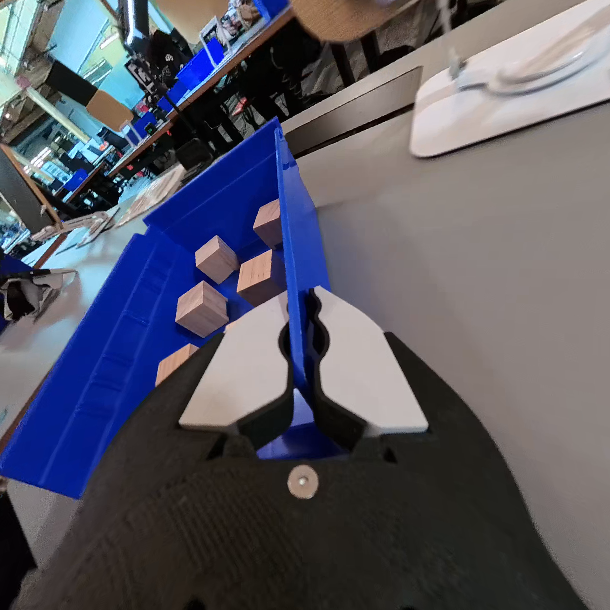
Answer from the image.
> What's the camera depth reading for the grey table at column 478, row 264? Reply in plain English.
Around 182 mm.
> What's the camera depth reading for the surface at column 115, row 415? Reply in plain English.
Around 212 mm.
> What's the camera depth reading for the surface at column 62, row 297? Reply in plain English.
Around 698 mm.
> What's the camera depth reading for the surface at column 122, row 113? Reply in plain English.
Around 1982 mm.
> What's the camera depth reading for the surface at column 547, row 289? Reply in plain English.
Around 153 mm.
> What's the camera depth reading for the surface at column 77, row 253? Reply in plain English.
Around 928 mm.
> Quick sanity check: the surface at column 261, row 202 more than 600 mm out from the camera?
no
